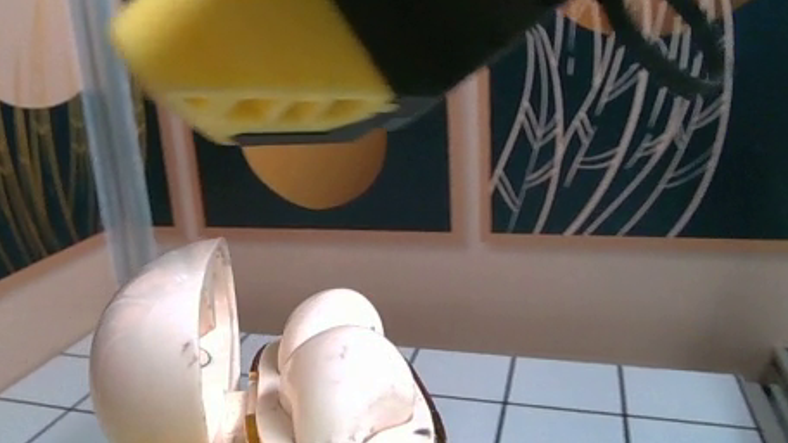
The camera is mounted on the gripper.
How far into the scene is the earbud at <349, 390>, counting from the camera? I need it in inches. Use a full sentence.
The depth of the earbud at <349, 390> is 2.8 in.

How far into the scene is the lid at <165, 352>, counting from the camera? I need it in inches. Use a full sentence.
The depth of the lid at <165, 352> is 2.6 in.

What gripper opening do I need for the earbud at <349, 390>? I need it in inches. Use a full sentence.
The span of the earbud at <349, 390> from edge to edge is 0.6 in.

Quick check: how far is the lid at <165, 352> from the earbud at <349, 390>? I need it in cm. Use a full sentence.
The real-world distance between the lid at <165, 352> and the earbud at <349, 390> is approximately 1.9 cm.

